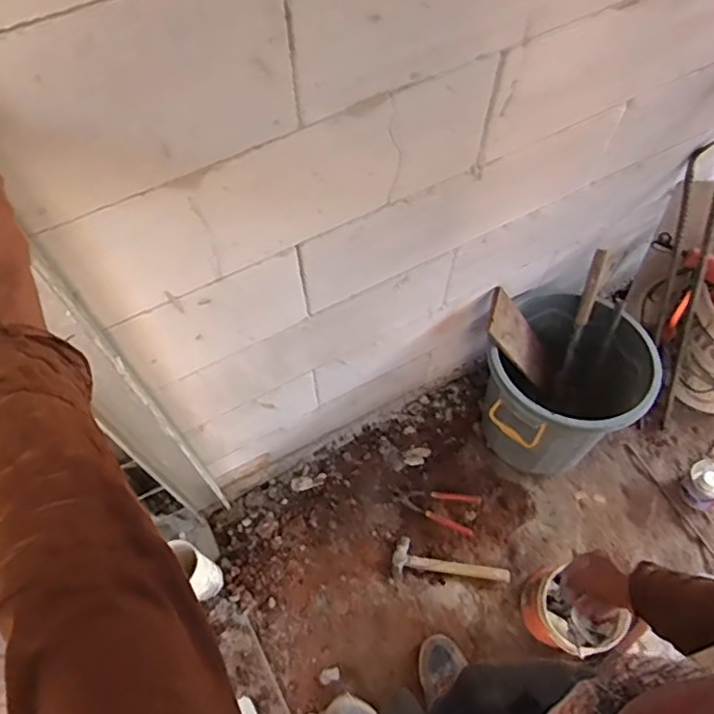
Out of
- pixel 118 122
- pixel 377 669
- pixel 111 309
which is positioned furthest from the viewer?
pixel 377 669

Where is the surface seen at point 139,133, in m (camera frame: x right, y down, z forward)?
(-0.209, -0.215, 0.591)

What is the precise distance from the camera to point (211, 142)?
0.642m

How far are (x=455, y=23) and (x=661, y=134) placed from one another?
2.246ft

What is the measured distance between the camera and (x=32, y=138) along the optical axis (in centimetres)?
54.3

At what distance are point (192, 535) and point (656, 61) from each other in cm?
134.7

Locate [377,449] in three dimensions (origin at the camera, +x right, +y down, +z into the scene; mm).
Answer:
(56, 247, 1646)

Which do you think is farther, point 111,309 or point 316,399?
point 316,399

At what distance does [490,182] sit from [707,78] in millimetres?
460

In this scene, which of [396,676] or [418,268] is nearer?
[418,268]

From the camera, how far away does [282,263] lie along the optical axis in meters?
0.883

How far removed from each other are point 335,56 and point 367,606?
120.1 centimetres

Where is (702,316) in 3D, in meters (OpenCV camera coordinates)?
(0.810, -0.094, 1.441)

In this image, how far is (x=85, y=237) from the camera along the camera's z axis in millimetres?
661

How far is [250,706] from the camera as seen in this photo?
49.31 inches

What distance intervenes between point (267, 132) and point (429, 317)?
73.2 cm

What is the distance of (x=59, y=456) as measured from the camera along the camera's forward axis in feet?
1.250

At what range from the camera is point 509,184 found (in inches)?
40.38

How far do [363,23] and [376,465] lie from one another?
1.192 metres

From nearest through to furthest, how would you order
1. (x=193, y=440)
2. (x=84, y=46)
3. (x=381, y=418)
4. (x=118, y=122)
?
(x=84, y=46), (x=118, y=122), (x=193, y=440), (x=381, y=418)

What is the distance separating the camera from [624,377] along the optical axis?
145.7 centimetres

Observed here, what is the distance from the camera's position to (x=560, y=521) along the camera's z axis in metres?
1.489

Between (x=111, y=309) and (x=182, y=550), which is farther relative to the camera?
(x=182, y=550)
